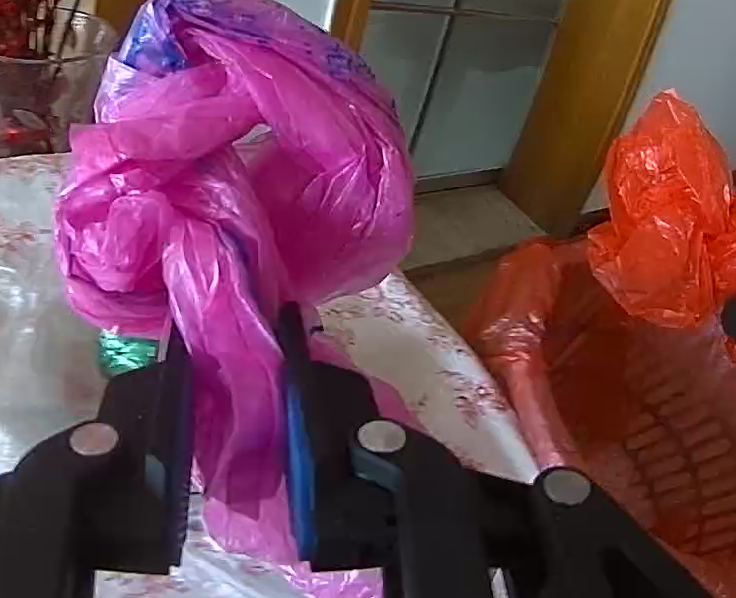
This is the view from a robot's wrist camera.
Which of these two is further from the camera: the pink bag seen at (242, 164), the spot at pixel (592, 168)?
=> the spot at pixel (592, 168)
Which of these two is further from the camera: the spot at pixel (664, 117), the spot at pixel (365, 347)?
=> the spot at pixel (365, 347)
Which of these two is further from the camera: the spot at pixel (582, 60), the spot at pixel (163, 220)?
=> the spot at pixel (582, 60)
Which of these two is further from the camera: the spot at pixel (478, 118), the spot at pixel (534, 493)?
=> the spot at pixel (478, 118)
